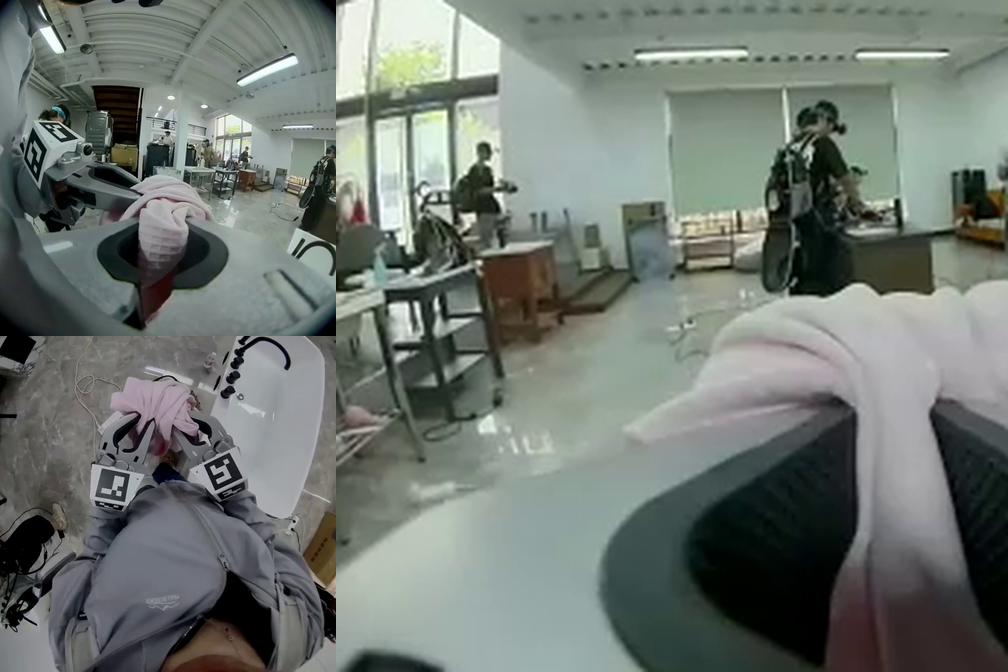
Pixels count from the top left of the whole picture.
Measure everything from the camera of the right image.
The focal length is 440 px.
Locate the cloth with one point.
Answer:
[915,410]

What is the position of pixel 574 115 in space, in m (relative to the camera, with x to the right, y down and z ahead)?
(-1.195, -2.247, 4.692)

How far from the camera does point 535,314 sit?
4.09 metres

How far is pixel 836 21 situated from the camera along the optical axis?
3395mm

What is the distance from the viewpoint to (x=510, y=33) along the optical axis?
3696 millimetres

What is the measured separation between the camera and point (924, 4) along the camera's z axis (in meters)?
3.00

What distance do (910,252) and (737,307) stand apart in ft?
6.75

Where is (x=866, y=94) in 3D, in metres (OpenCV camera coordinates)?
(1.886, -2.513, 3.873)

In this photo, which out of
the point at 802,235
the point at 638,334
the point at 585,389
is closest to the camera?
the point at 802,235

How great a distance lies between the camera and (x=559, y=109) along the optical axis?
4693 millimetres

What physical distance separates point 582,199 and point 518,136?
1.00 m

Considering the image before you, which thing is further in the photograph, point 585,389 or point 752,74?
point 752,74

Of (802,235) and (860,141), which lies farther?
(860,141)

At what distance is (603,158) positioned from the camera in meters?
4.82

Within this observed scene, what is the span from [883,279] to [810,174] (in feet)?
2.43

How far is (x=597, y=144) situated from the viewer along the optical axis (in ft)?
15.67

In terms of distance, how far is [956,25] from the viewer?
9.917 feet

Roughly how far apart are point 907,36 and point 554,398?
14.298ft
